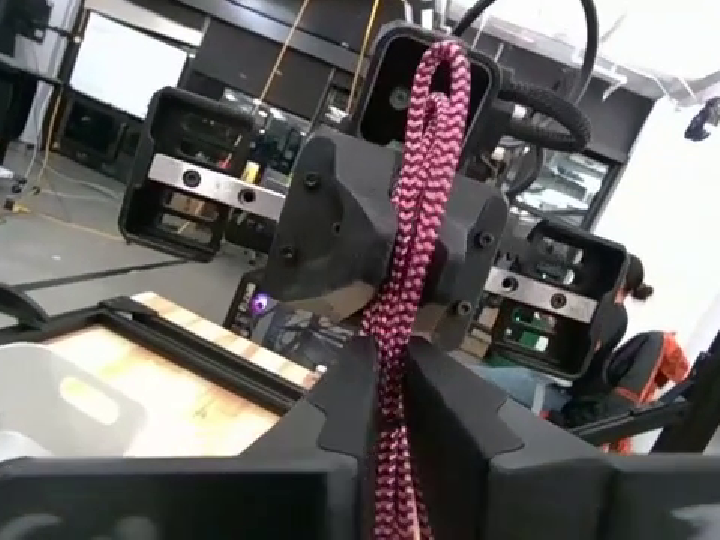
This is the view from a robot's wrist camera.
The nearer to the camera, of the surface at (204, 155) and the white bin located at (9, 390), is the surface at (204, 155).
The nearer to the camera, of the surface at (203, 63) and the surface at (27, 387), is the surface at (27, 387).
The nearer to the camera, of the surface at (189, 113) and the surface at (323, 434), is the surface at (323, 434).
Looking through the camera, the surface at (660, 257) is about 157 in away.
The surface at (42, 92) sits 156 in from the camera.
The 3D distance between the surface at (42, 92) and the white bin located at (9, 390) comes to 181 in.
